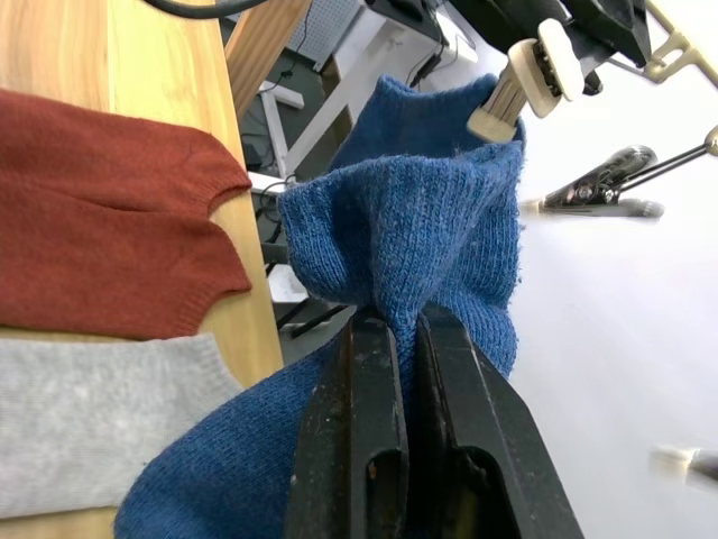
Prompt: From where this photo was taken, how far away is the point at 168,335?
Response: Looks like 0.267 metres.

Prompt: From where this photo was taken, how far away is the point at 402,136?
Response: Looks like 0.190 metres.

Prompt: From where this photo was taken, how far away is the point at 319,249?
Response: Looks like 0.102 metres.

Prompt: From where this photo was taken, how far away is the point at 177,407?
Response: Looks like 0.251 metres.

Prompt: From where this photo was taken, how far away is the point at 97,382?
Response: Looks like 0.236 metres.

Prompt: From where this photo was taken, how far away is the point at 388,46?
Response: Looks like 1.052 metres.

